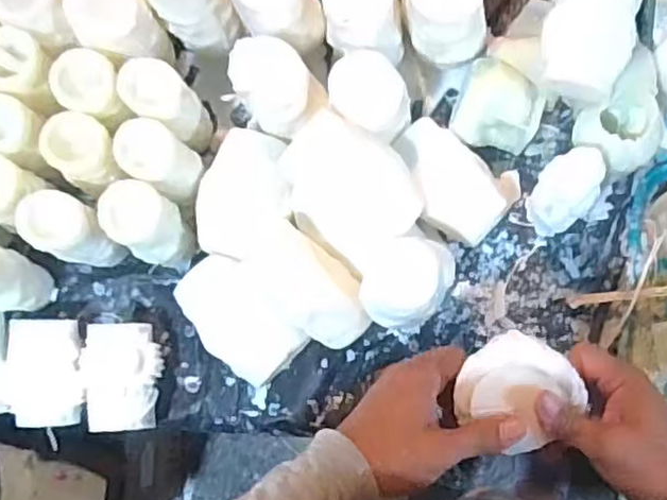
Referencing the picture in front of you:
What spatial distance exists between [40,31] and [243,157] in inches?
7.56

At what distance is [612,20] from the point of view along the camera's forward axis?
571mm

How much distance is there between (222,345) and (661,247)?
1.364 feet

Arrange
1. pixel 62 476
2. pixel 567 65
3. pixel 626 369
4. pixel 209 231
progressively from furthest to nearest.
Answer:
1. pixel 62 476
2. pixel 209 231
3. pixel 567 65
4. pixel 626 369

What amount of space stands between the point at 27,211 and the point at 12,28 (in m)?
0.157

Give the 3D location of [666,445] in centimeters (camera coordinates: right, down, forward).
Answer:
(21.4, 12.5, 38.8)

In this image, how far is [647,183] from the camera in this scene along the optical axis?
61.9 cm

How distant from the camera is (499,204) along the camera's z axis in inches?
24.11

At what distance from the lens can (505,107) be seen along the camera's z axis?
0.627 m

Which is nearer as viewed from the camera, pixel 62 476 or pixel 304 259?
pixel 304 259

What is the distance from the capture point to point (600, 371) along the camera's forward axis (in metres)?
0.430

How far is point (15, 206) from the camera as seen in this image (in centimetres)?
62.1

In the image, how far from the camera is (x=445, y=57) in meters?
0.635

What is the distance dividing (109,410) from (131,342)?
6.3 cm

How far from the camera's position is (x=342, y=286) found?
2.003 feet

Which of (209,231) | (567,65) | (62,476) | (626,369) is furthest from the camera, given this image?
(62,476)

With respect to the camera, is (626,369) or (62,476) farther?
(62,476)

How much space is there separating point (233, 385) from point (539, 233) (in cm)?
33.4

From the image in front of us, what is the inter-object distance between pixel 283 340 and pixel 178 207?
0.152 m

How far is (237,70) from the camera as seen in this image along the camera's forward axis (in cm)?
61.2

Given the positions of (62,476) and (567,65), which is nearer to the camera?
(567,65)

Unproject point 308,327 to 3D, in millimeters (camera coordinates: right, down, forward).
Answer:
(-19, 73, 614)

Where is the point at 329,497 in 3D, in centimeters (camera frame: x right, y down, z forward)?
(-0.2, 15.2, 39.9)
